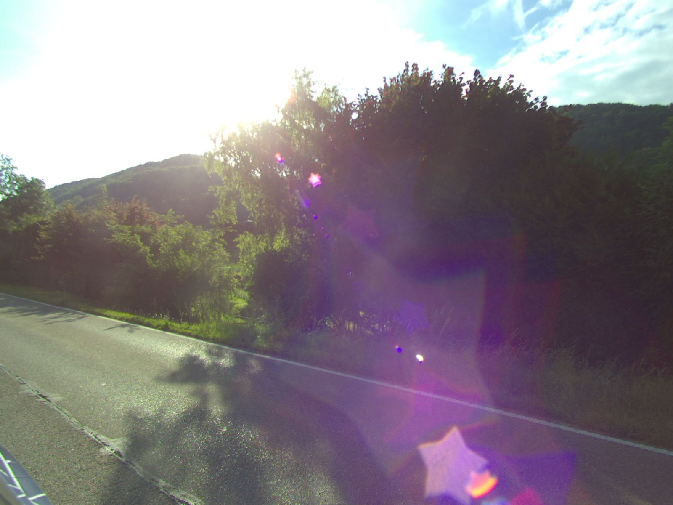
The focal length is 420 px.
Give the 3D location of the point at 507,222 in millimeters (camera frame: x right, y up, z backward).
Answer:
(3542, 600, -8682)

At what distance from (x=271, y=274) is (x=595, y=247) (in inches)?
350

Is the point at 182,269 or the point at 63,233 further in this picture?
the point at 63,233

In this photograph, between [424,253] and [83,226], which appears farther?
[83,226]

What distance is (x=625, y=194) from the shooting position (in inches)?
317

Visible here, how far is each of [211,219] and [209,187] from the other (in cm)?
161

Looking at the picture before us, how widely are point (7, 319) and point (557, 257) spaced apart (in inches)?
515

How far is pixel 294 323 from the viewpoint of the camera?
13677 mm

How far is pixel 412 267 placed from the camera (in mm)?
9662

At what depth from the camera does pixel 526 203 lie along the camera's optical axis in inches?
338

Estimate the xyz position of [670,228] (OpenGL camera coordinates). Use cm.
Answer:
(533, 37, -670)

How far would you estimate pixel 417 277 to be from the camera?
959cm

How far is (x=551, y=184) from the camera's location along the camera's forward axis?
344 inches

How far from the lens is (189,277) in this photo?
14.8 m

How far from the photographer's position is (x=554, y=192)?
8.73 m

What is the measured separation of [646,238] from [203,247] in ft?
49.4

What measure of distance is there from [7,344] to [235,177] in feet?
35.5

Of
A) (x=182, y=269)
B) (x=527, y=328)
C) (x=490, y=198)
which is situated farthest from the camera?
(x=182, y=269)

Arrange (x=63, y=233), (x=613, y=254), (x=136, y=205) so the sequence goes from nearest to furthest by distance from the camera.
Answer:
(x=613, y=254)
(x=63, y=233)
(x=136, y=205)

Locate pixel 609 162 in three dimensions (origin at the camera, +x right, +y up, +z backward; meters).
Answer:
(5.36, 1.71, -8.22)

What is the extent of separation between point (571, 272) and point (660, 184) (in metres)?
1.99

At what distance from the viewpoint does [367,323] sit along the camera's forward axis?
12.8 meters
